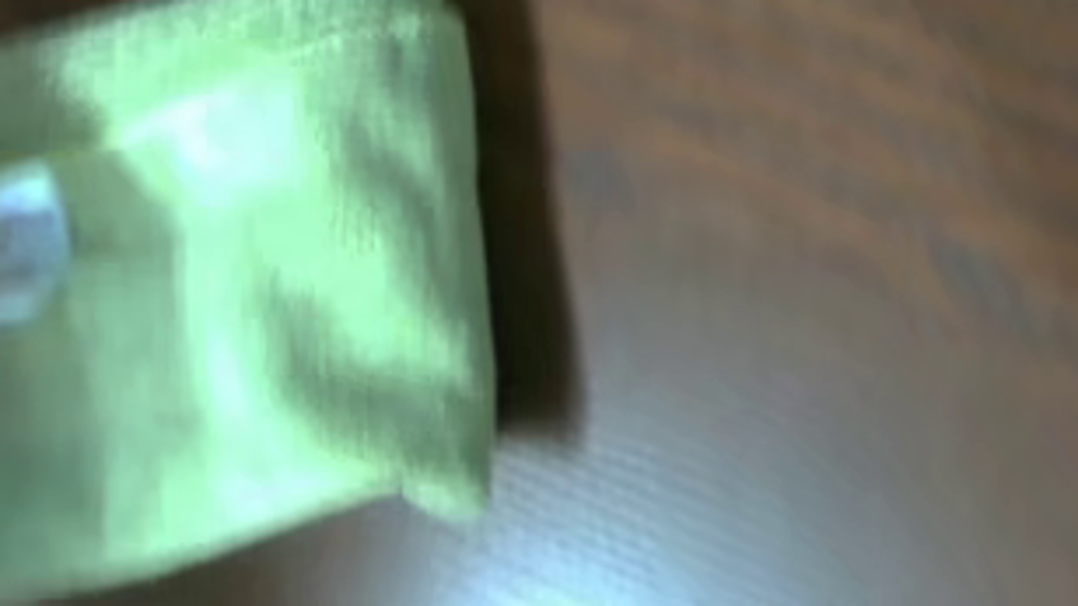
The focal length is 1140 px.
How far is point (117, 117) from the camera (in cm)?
23.4
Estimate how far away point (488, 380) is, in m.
0.229
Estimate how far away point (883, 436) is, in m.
0.225
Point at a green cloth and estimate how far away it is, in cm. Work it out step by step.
Pixel: (131, 239)
Opposite edges: (80, 21), (246, 541)
Size in pixels = √((246 - 80)² + (541 - 21)²) = 546 px
Physical size ≈ 11.4 cm
Depth = focal length × physical size / size in pixels = 1140 × 11.4 / 546 = 23.8 cm
